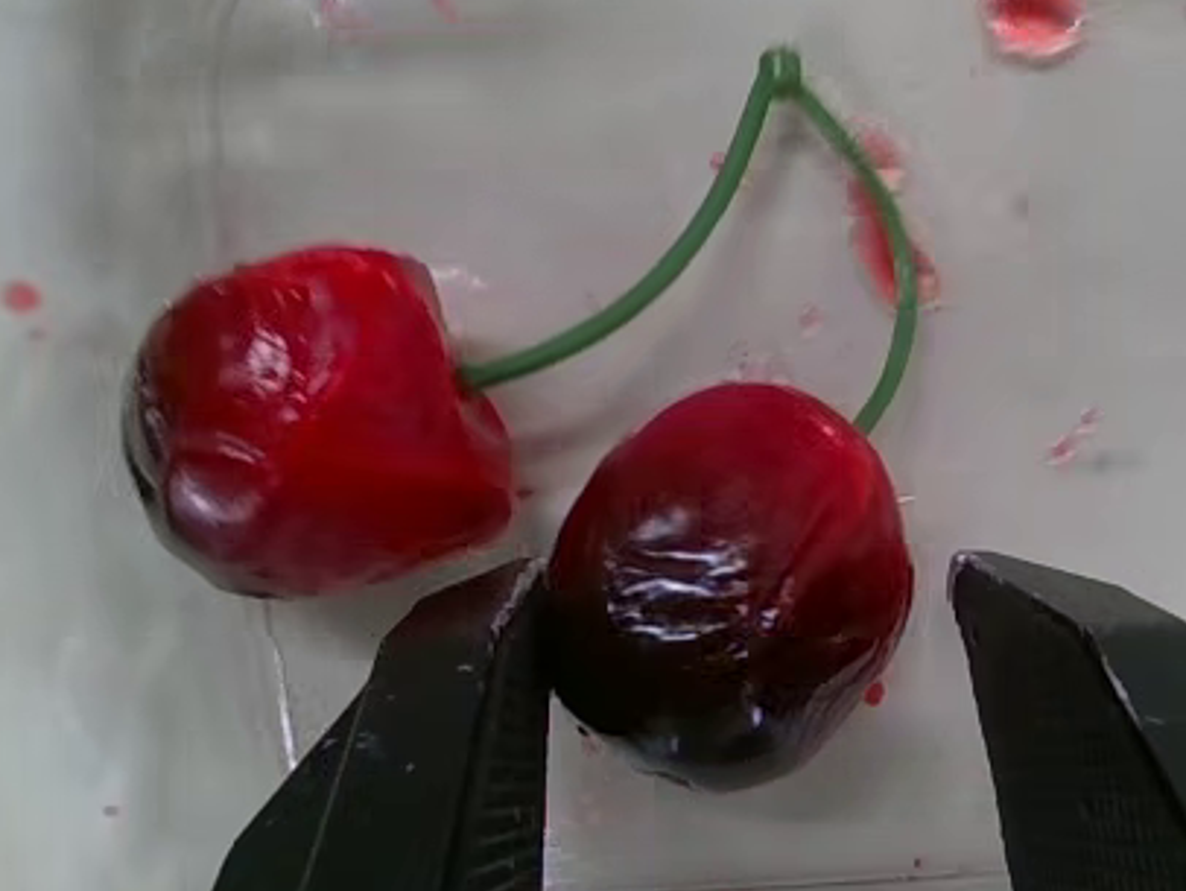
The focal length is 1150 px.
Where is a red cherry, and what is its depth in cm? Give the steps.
Location: (314, 454)
Edge pixels: (138, 491), (454, 369)
Size in pixels = √((454 - 138)² + (491 - 369)²) = 339 px
Actual size ≈ 2.8 cm
Depth = focal length · actual size / size in pixels = 1150 · 2.8 / 339 = 9.5 cm
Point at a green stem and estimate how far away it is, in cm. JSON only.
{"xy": [781, 71], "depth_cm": 10.6}
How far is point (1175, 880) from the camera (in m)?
0.064
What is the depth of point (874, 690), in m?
0.104
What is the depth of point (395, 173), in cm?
10.7
